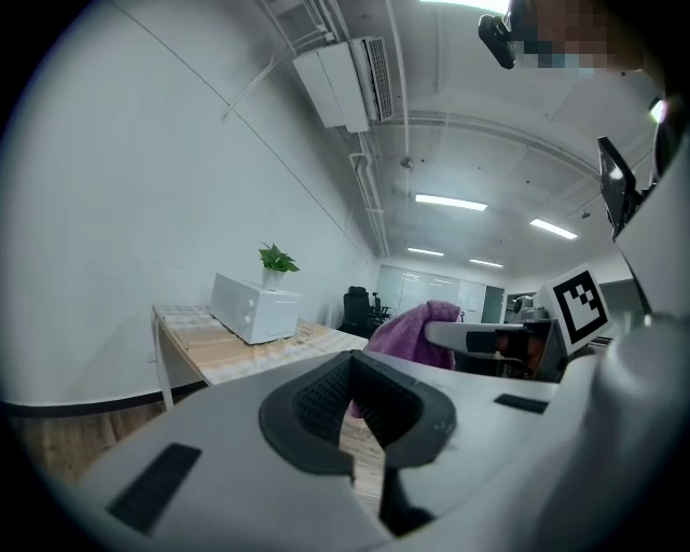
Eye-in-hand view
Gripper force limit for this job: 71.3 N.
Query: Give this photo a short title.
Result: Robot grippers at work in a bright office
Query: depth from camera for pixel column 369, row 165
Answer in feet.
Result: 6.7 feet
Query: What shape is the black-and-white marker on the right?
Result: Square
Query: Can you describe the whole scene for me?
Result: A gripper with dark jaws is in the foreground of a bright room with white walls, and a second gripper on the right is holding a purple cloth. Behind them, a table against the wall holds a white box-shaped appliance with a potted plant on top. Office chairs and glass panels are visible further back, under ceiling lights.
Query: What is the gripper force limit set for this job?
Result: The gripper force limit is 71.3 N.
